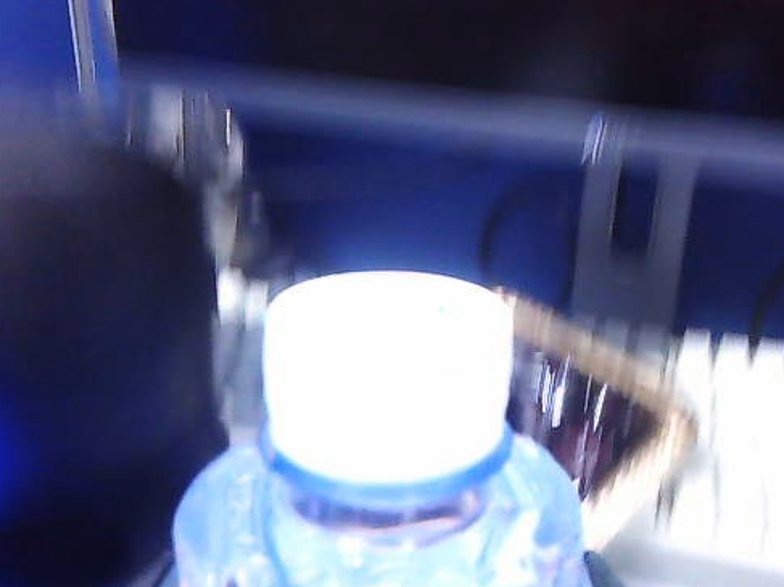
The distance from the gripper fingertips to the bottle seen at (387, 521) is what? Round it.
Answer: 2 centimetres
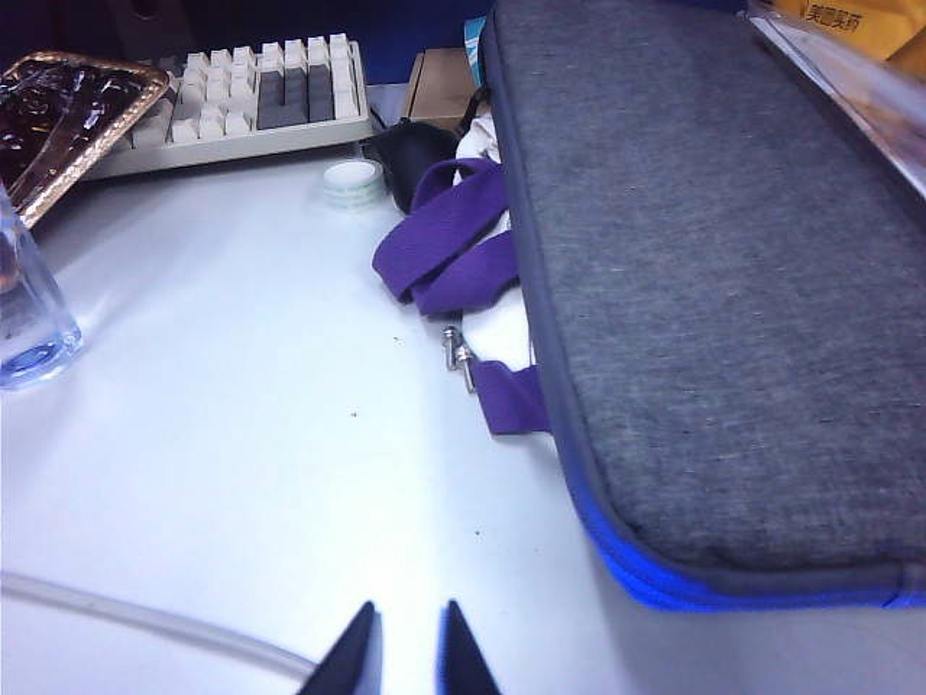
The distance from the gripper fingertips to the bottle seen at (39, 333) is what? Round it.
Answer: 30 centimetres
